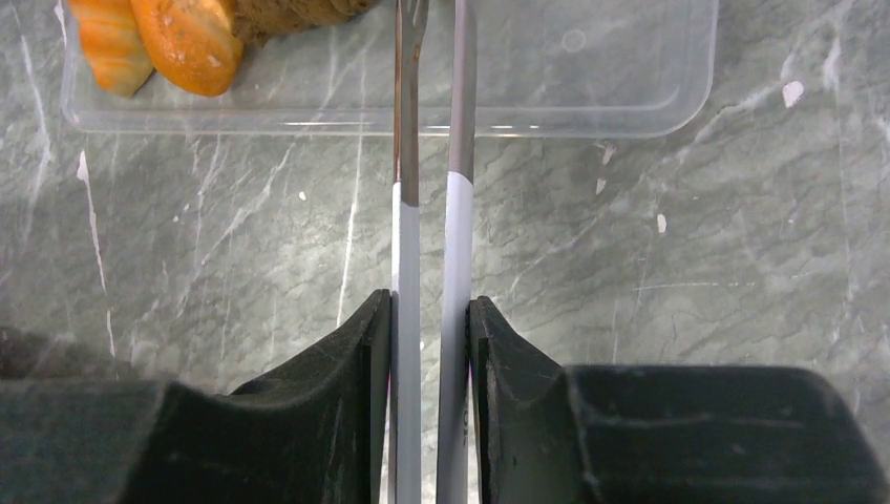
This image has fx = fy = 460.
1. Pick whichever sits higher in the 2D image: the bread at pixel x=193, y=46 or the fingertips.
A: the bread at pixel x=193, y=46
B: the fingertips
A
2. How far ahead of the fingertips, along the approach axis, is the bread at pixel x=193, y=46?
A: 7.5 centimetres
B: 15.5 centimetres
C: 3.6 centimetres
B
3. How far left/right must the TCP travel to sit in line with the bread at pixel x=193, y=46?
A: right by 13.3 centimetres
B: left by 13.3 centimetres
B
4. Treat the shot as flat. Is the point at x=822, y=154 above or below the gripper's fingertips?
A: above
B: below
A
